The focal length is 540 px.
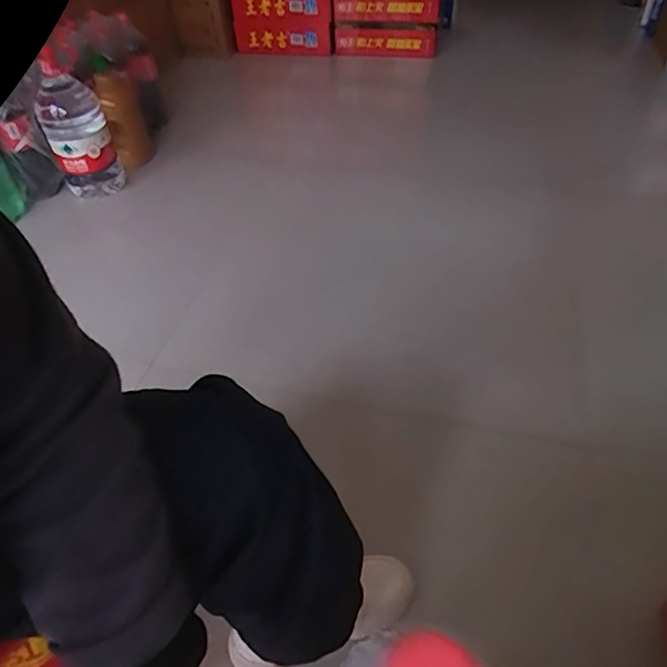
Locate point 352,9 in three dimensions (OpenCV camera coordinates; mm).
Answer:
(73, -1264, 2101)

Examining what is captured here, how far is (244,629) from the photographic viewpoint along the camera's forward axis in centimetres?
56.8

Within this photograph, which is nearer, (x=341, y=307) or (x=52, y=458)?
(x=52, y=458)

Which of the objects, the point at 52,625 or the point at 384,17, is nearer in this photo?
the point at 52,625

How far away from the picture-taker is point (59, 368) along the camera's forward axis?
28.2cm

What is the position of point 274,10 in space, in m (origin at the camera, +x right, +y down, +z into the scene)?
(-0.239, -1.298, 2.163)

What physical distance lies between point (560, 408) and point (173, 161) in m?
1.739

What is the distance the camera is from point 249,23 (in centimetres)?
222.7

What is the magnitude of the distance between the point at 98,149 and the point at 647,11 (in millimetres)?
2301

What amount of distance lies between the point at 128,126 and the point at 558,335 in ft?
4.933

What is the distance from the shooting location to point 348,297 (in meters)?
2.152

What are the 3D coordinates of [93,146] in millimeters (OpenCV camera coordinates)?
(-631, -490, 1414)

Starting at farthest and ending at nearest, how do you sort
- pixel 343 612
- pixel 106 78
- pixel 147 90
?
pixel 147 90
pixel 106 78
pixel 343 612

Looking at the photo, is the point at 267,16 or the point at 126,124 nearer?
the point at 126,124

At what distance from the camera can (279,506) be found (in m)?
0.370

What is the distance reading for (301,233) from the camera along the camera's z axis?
218.5 centimetres

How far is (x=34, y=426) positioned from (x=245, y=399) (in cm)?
15.7

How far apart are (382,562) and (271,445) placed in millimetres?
404

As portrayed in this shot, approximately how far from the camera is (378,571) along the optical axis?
701 mm

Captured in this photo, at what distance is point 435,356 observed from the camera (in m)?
1.937

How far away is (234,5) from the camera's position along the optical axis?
2190mm

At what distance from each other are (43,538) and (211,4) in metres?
2.380

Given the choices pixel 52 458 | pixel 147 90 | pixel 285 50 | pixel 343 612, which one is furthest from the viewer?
pixel 285 50
